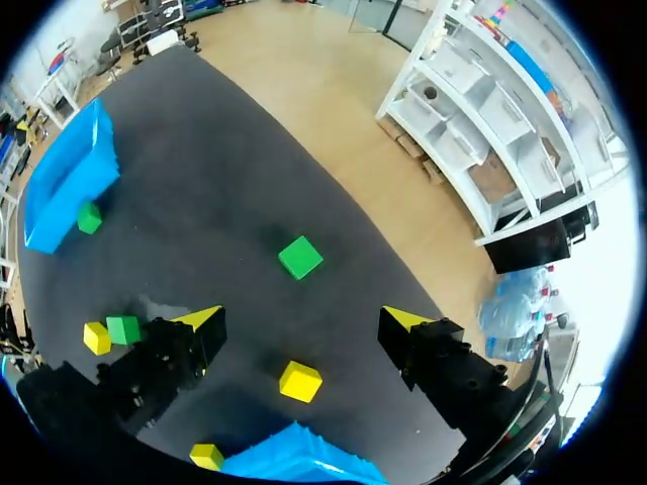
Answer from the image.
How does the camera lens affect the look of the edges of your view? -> The view is curved like a fisheye image, with dark rounded corners.
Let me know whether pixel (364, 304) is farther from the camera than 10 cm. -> yes
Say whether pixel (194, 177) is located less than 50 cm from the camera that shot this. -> yes
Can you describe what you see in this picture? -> I see a dark tabletop with small coloured cubes and blue containers on it, two black gripper fingers with yellow tips in front, and a room with a white shelving unit in the background.
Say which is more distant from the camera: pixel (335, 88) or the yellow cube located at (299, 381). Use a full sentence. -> Between pixel (335, 88) and the yellow cube located at (299, 381), the greater distance from the camera belongs to pixel (335, 88).
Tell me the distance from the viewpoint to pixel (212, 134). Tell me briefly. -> The range from the camera to pixel (212, 134) is 24.4 cm.
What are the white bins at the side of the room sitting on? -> They are on the shelves of a white shelving unit.
